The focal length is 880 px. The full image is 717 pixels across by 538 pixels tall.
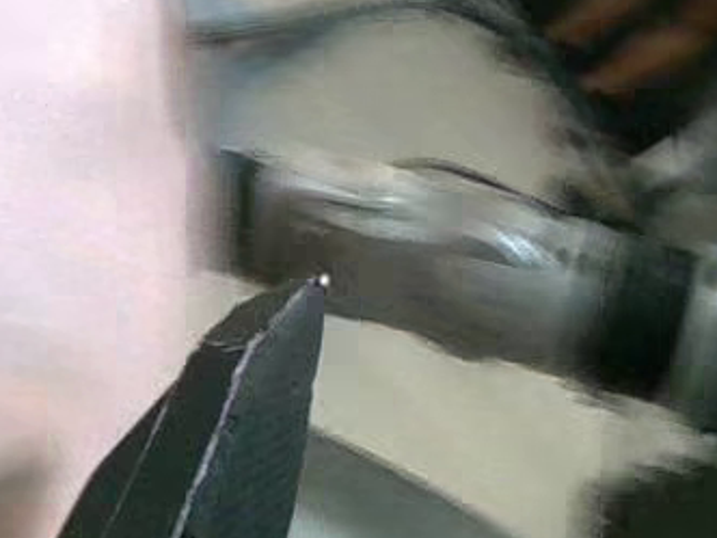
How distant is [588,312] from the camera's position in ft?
1.02

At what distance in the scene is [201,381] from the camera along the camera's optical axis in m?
0.09

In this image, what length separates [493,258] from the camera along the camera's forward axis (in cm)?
31.9

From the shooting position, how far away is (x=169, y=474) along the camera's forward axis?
0.08 meters

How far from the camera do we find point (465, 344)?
0.33 meters

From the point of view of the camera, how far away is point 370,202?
0.34m

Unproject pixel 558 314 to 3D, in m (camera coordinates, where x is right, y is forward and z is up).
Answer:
(0.072, 0.313, -0.016)

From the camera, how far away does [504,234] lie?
32.1cm

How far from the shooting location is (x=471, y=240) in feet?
1.06

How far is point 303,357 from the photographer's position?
108 millimetres

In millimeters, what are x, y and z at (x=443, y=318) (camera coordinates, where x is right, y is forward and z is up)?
(33, 332, -18)

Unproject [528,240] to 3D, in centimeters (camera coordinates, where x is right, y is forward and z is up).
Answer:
(6.3, 31.9, 1.1)
